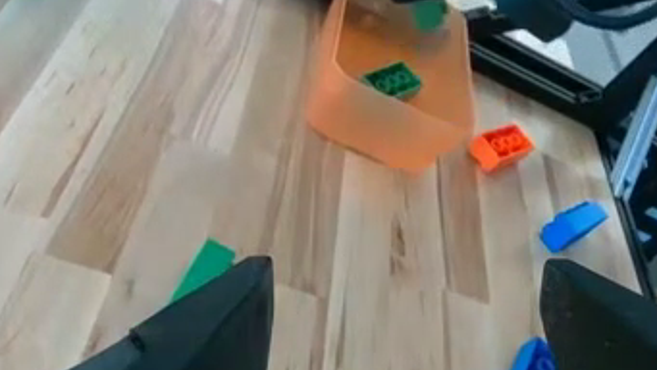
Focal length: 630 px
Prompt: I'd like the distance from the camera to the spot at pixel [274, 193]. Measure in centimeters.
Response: 45.2

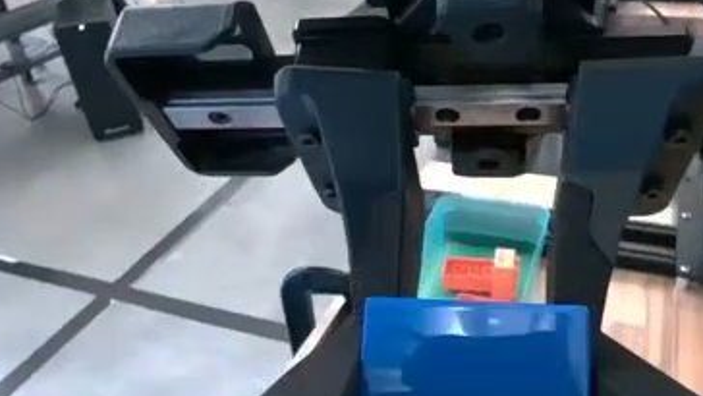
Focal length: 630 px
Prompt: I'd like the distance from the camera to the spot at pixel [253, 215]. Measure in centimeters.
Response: 268.6

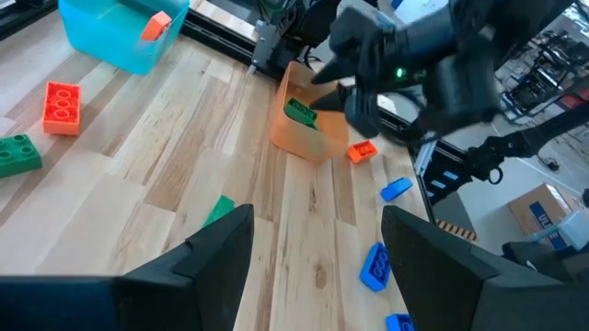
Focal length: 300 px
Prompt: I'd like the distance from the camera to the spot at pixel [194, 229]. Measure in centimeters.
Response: 35.2

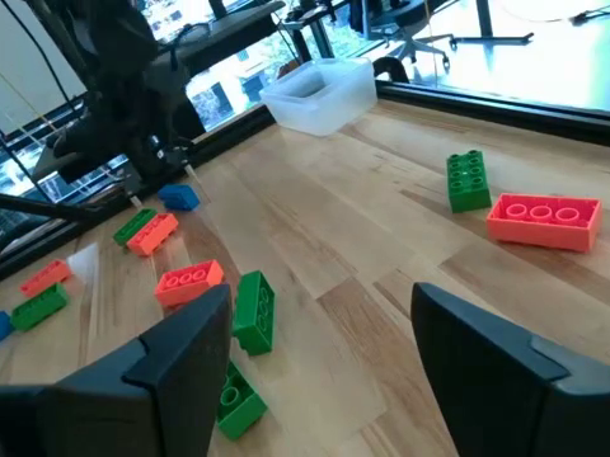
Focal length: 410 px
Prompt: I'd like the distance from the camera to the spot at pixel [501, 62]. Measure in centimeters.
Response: 283.1

